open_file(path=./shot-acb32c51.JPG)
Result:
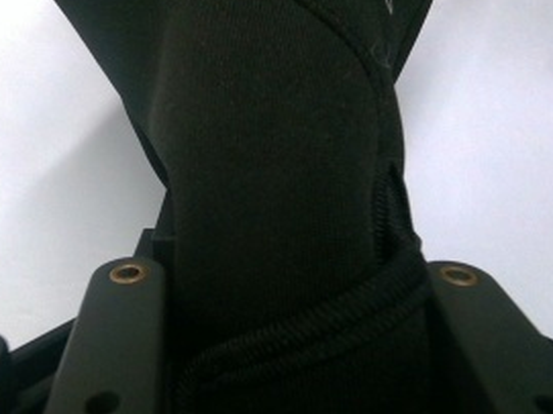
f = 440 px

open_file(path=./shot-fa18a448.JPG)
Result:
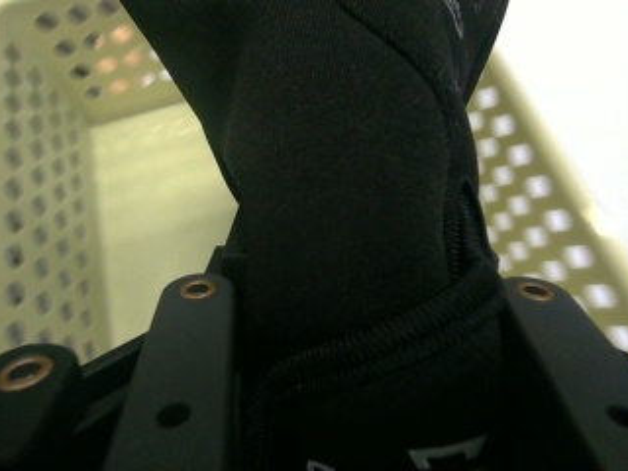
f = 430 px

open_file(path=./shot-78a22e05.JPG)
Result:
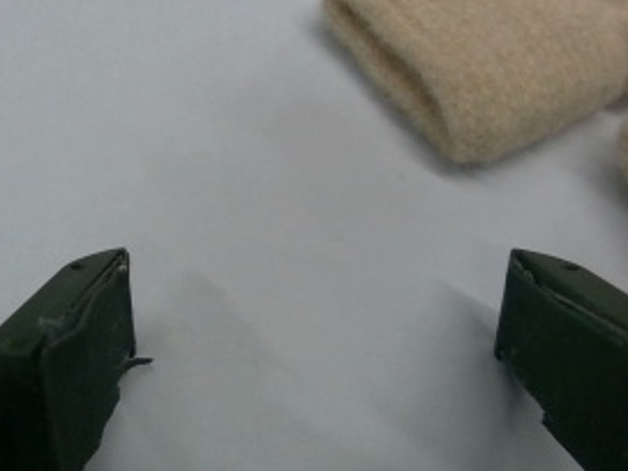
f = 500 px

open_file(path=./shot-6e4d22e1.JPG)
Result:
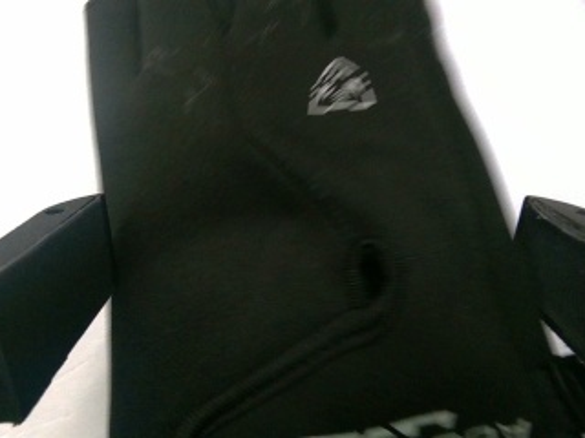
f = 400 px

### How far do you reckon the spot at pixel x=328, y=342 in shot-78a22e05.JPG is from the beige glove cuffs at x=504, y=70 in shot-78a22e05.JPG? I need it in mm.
Looks like 79 mm.

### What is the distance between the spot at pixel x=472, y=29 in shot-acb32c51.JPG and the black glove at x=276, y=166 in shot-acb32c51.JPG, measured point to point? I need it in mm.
Around 167 mm.

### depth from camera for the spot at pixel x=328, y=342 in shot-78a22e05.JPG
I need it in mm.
The camera is 108 mm from the spot at pixel x=328, y=342 in shot-78a22e05.JPG.

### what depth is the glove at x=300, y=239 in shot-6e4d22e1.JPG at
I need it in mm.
Roughly 91 mm.

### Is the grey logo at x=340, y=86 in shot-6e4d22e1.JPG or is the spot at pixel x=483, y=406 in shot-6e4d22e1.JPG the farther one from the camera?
The grey logo at x=340, y=86 in shot-6e4d22e1.JPG sits farther back.

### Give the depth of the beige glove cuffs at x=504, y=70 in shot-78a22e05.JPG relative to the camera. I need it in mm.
The camera is 127 mm from the beige glove cuffs at x=504, y=70 in shot-78a22e05.JPG.

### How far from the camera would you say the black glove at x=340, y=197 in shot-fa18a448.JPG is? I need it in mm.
Around 71 mm.

